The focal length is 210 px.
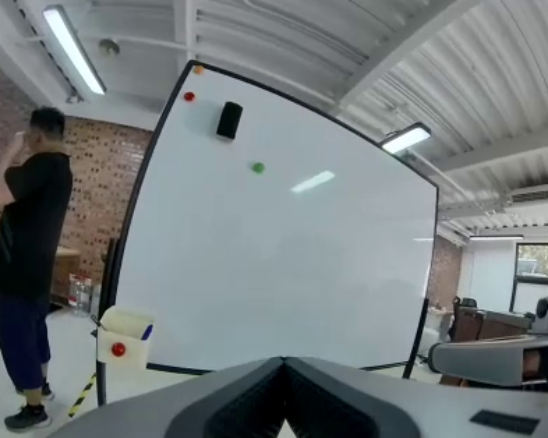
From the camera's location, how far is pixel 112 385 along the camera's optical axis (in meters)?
0.310

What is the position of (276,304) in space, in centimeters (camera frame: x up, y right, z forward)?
(-25.6, 0.6, 59.4)

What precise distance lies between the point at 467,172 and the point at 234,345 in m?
3.742

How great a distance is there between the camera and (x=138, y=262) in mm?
495

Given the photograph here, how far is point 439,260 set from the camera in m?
3.738

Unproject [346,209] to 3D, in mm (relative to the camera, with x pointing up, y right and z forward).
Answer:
(36, 253, 715)

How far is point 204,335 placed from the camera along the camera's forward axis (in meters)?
0.517

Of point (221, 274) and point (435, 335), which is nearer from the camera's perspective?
point (221, 274)

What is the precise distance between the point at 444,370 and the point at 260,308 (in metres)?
0.524

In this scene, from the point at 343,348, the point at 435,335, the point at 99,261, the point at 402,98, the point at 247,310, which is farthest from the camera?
the point at 435,335

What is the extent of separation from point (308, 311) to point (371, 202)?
0.469m

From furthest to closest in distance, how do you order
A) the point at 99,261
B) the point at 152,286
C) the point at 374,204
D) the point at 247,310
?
the point at 99,261 > the point at 374,204 > the point at 247,310 > the point at 152,286

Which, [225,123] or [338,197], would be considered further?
[338,197]

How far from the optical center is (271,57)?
72.96 inches

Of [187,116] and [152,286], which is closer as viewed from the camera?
[152,286]

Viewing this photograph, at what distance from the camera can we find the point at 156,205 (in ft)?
1.737

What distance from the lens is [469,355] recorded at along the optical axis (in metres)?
0.097

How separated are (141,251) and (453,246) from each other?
5.772 metres

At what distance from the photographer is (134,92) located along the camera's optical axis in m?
2.550

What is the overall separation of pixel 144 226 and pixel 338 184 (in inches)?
24.12

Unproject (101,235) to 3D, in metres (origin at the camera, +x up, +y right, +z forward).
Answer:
(-0.140, -2.284, 2.381)

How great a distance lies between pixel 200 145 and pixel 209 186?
0.403 ft

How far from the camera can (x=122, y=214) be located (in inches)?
98.64
